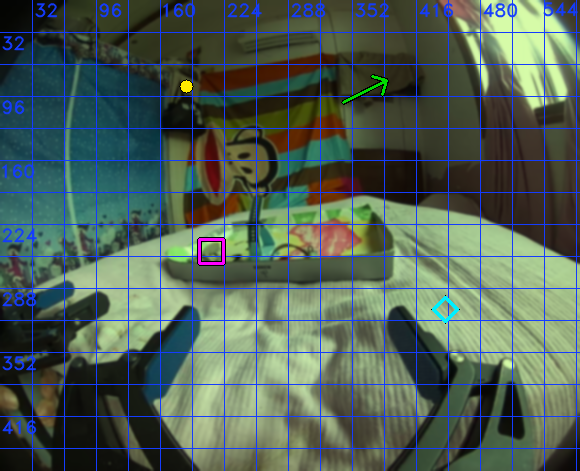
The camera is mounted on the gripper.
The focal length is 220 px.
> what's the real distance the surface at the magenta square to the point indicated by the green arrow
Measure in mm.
1981 millimetres
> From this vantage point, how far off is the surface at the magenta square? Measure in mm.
327 millimetres
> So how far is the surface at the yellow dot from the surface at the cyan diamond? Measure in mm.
2007 millimetres
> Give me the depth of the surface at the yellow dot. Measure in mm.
1308 millimetres
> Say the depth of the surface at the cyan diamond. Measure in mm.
147 millimetres
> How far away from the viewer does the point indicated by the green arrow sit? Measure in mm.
1379 millimetres
